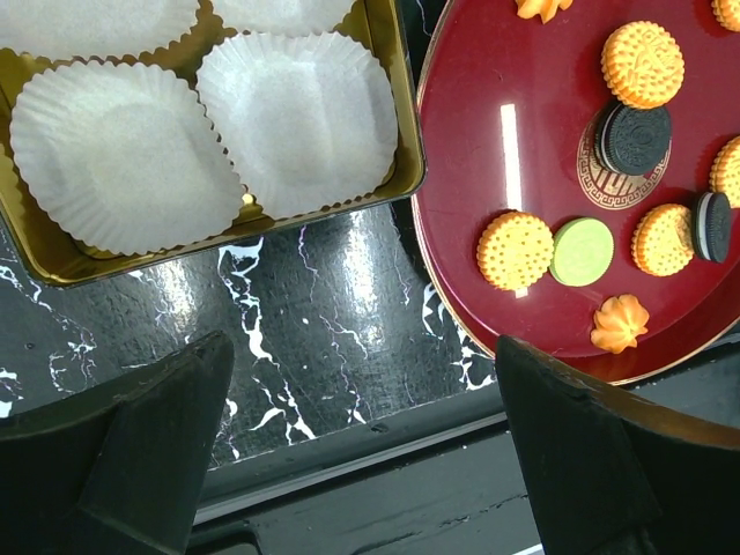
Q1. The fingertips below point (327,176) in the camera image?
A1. yes

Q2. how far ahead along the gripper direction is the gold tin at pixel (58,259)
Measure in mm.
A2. around 48 millimetres

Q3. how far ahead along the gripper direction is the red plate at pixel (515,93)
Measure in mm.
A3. around 164 millimetres

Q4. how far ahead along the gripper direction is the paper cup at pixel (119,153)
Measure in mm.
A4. around 99 millimetres

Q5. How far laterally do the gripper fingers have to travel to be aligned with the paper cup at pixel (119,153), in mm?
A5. left by 117 millimetres

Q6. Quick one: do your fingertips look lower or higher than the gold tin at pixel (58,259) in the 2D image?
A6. lower

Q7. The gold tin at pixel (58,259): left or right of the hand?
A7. left

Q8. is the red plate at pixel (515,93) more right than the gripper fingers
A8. yes

